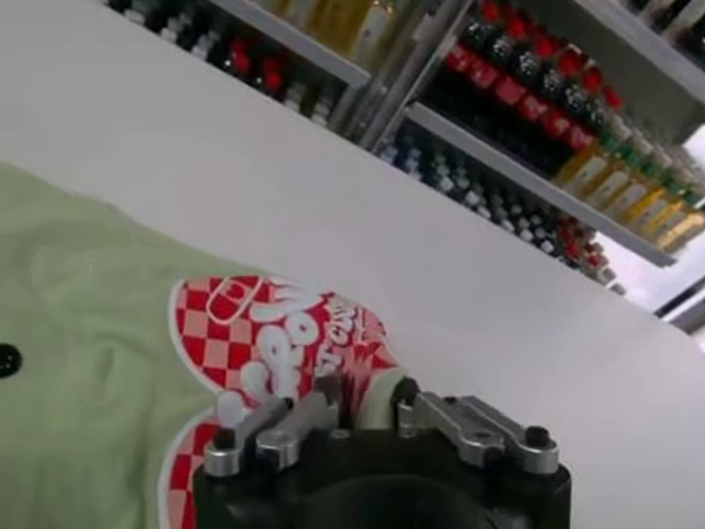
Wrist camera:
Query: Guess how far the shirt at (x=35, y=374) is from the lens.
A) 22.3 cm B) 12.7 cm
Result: A)
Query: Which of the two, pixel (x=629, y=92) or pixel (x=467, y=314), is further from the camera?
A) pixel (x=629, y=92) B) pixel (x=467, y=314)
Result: A)
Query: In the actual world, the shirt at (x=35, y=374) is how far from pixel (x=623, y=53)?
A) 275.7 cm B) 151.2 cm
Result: B)
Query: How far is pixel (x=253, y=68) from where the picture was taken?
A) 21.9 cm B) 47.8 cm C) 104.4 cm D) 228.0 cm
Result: C)
